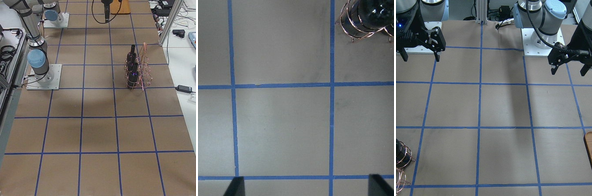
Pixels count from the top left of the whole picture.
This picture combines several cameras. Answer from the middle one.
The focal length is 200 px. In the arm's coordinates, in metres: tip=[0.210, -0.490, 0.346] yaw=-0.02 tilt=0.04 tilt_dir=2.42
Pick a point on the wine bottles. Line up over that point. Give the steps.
Wine bottles: pixel (378, 11)
Where the gripper would land: (299, 119)
Error right in the image: about 0.121 m
Error up in the image: about 0.190 m
Image right, in the arm's axes = (cos(yaw), sin(yaw)) = (cos(-0.02), sin(-0.02)) = (1.000, -0.020)
Image up, in the arm's axes = (-sin(yaw), cos(yaw)) = (0.020, 1.000)
Move = error right * image right + error up * image up = 0.121 * (1.000, -0.020) + 0.190 * (0.020, 1.000) = (0.125, 0.188) m
New position = tip + move = (0.210, -0.490) + (0.125, 0.188) = (0.335, -0.302) m
Distance to move = sqrt(0.125^2 + 0.188^2) = 0.226 m
Lined up already (within 0.02 m)? 0.226 >= 0.02, so no
